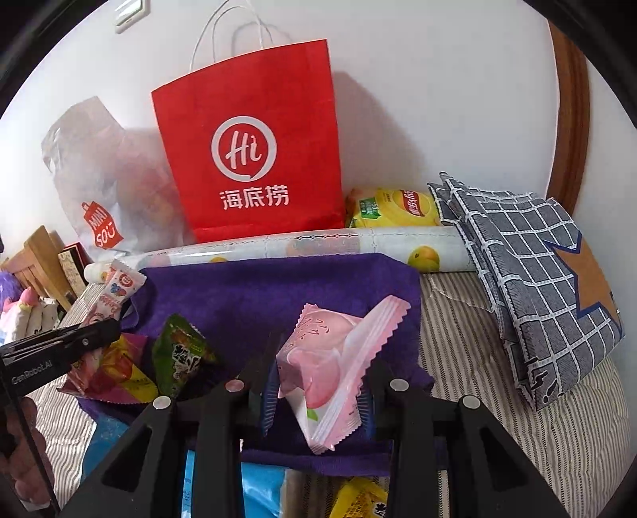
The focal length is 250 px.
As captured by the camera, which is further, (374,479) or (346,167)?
(346,167)

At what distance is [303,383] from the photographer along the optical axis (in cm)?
10.0

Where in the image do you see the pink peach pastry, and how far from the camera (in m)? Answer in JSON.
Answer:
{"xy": [319, 359], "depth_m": 0.103}

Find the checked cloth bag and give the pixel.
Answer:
(537, 287)

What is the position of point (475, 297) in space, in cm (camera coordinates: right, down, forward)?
(19.3, 2.5, 24.7)

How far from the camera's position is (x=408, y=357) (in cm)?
16.3

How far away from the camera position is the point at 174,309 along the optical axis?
272 millimetres

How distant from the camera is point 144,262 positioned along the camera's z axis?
299mm

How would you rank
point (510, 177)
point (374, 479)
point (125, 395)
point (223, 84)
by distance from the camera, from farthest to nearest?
point (510, 177), point (223, 84), point (125, 395), point (374, 479)

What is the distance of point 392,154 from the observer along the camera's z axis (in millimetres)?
344

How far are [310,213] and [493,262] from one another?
22.0cm

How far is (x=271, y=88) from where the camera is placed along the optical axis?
0.201 meters

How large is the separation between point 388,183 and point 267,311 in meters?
0.287

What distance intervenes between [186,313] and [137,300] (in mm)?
82

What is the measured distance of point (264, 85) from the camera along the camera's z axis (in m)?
0.199

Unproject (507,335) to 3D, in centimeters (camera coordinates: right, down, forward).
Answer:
(18.3, 5.5, 17.3)

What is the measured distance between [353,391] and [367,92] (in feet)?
1.240

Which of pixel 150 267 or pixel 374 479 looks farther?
pixel 150 267

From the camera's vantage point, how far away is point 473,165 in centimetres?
33.0
